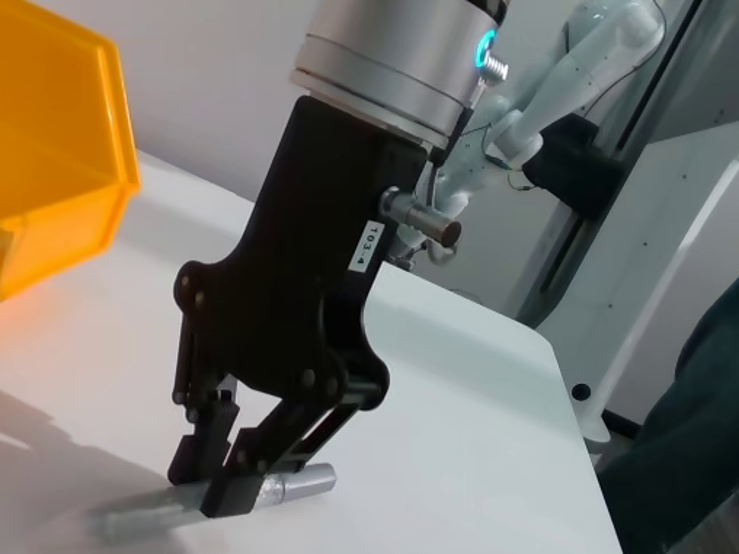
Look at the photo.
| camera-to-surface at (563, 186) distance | 1.94 metres. |
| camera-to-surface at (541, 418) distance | 0.57 metres. |
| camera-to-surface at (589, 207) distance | 1.94 metres. |
